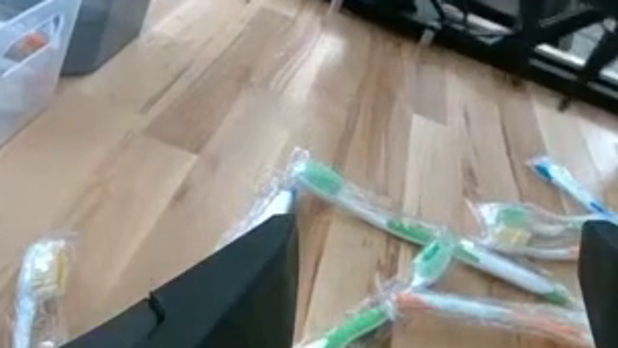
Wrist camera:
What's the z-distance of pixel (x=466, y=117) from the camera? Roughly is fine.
58cm from the camera.
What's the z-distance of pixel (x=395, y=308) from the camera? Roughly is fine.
34cm from the camera.
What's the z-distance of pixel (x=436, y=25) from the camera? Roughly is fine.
71cm from the camera.
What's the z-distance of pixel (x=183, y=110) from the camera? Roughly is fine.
45cm from the camera.
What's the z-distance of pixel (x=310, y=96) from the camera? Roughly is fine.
52cm from the camera.
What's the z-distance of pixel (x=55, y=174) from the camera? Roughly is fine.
36cm from the camera.
